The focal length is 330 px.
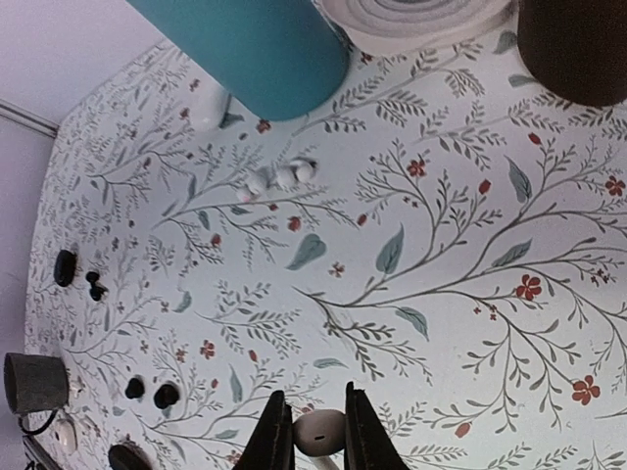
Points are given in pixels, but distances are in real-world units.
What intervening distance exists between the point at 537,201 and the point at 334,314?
151mm

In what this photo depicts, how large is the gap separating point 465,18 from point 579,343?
0.24 meters

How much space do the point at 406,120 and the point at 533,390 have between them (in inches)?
7.75

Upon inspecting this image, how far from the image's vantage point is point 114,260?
0.35 m

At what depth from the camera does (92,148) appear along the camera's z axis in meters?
0.45

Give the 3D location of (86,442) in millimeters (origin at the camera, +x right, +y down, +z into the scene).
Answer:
(-316, 291, 326)

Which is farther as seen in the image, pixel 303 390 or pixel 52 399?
pixel 52 399

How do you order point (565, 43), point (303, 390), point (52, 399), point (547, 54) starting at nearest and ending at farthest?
1. point (565, 43)
2. point (547, 54)
3. point (303, 390)
4. point (52, 399)

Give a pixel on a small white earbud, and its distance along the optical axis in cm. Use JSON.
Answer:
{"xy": [320, 431], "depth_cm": 7.5}

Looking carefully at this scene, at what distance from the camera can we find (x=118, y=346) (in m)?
0.32

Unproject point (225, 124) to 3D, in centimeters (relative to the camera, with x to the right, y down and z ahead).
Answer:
(-8.6, -10.5, 30.7)

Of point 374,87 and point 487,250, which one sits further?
point 374,87

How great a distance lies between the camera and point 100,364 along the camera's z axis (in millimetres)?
330

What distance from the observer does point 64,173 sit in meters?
0.50

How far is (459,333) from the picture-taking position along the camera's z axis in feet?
0.59

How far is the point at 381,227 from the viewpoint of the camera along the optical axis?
0.712 feet

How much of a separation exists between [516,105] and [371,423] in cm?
21.8

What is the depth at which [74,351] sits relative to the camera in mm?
365
